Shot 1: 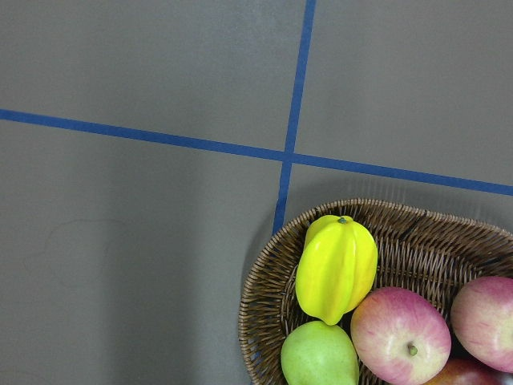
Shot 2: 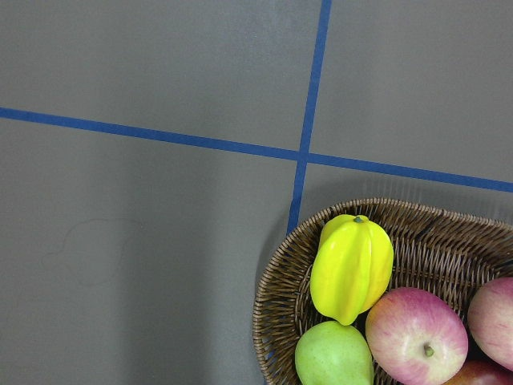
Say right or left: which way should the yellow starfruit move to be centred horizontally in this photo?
left
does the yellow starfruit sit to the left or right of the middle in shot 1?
right
